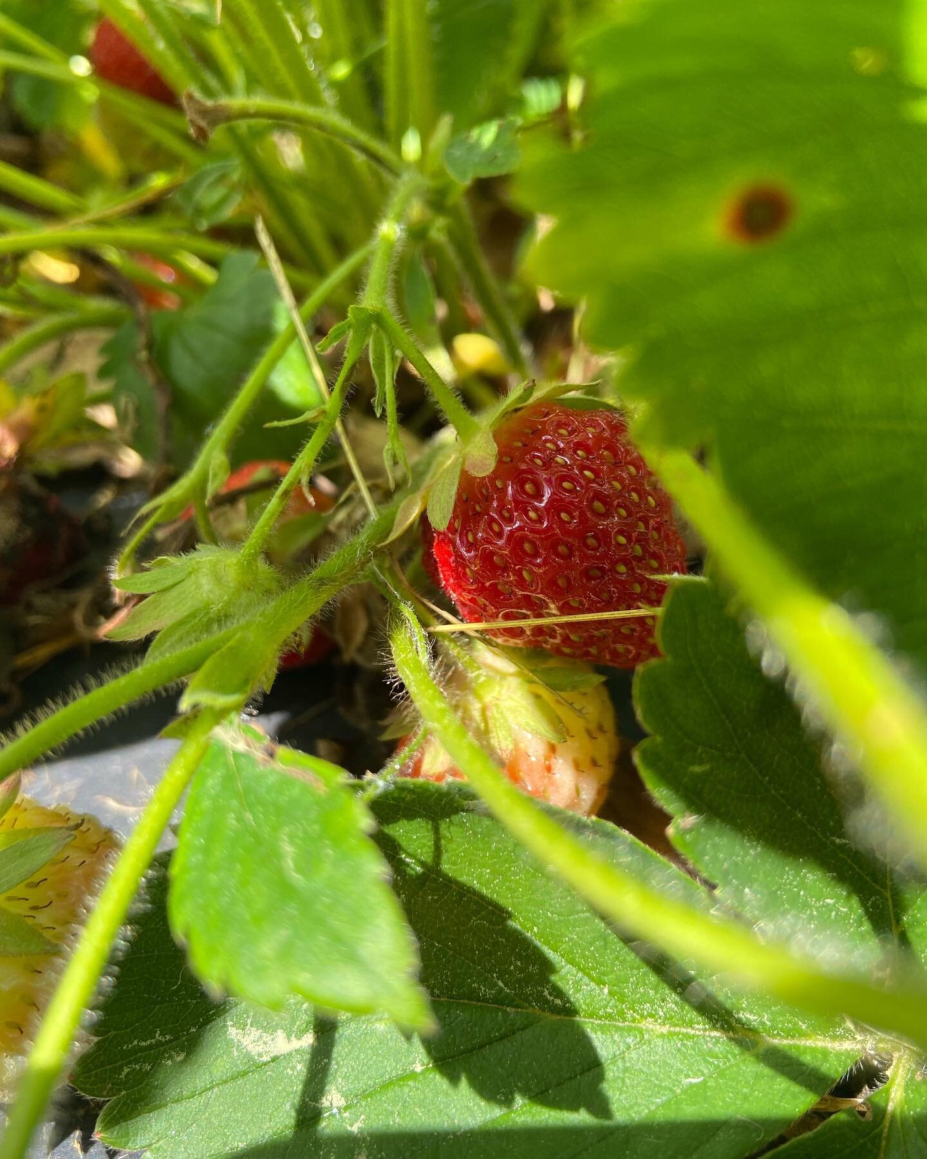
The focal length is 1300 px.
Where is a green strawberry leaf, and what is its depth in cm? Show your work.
Location: (290, 888)
Edges: (206, 756), (405, 1025)
Span in pixels = √((405 − 206)² + (1025 − 756)²) = 335 px
Physical span ≈ 2.9 cm
Distance = focal length × physical span / span in pixels = 1300 × 2.9 / 335 = 11.3 cm
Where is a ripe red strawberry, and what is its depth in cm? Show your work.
Location: (562, 536)
Edges: (532, 404), (592, 660)
Span in pixels = √((592 − 532)² + (660 − 404)²) = 263 px
Physical span ≈ 3.1 cm
Distance = focal length × physical span / span in pixels = 1300 × 3.1 / 263 = 15.3 cm
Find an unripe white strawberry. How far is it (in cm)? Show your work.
Location: (533, 729)
Edges: (457, 708), (617, 753)
Span in pixels = √((617 − 457)² + (753 − 708)²) = 166 px
Physical span ≈ 2.0 cm
Distance = focal length × physical span / span in pixels = 1300 × 2.0 / 166 = 15.7 cm
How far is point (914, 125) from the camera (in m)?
0.10
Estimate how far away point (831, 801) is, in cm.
13.4
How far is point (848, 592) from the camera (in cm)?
11.1
